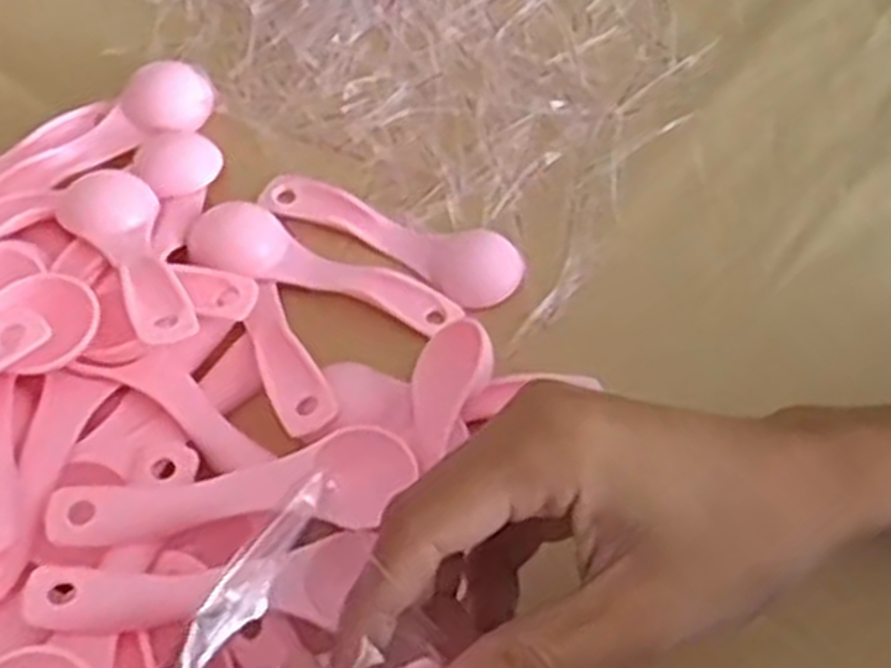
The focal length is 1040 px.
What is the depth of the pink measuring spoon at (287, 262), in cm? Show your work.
Edges: (190, 229), (464, 314)
True size across the line of sight: about 11.2 cm
Apparent size = sqrt((464 - 190)^2 + (314 - 229)^2) = 287 px
Distance from the camera = focal length * true size / apparent size = 1040 * 11.2 / 287 = 40.6 cm
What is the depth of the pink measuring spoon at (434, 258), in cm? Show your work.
Edges: (282, 176), (515, 291)
True size across the line of sight: about 10.5 cm
Apparent size = sqrt((515 - 282)^2 + (291 - 176)^2) = 260 px
Distance from the camera = focal length * true size / apparent size = 1040 * 10.5 / 260 = 42.0 cm
